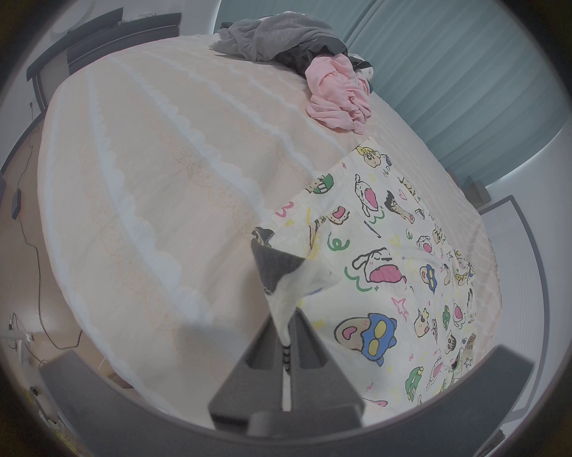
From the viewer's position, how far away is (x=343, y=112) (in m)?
0.201

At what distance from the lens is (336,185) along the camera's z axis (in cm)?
15.4

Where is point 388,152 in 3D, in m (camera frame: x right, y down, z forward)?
(0.226, -0.165, 0.276)

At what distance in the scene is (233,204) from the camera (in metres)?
0.109

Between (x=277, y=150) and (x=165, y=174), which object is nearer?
(x=165, y=174)

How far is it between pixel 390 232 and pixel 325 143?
5.49 inches

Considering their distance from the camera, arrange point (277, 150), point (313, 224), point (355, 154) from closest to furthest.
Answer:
point (313, 224), point (277, 150), point (355, 154)

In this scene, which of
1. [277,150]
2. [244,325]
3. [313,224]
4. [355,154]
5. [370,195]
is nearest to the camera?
[244,325]

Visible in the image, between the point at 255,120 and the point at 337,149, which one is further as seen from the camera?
the point at 337,149

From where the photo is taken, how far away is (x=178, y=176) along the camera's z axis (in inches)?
3.92

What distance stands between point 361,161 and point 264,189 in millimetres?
157

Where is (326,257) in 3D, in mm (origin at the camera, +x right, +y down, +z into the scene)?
(32, 22, 115)

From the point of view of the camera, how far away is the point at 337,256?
120 millimetres

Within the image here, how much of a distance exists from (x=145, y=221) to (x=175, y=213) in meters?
0.022

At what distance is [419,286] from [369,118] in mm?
403

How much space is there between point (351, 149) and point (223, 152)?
0.182 metres

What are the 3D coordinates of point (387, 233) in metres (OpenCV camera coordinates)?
(0.118, 0.006, 0.158)

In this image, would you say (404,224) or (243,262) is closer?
(243,262)

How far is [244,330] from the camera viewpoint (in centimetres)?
8.1

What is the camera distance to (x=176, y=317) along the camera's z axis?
0.070 m

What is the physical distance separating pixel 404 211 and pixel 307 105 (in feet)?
0.758

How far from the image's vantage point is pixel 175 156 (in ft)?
0.341

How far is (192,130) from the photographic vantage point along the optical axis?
0.390 feet
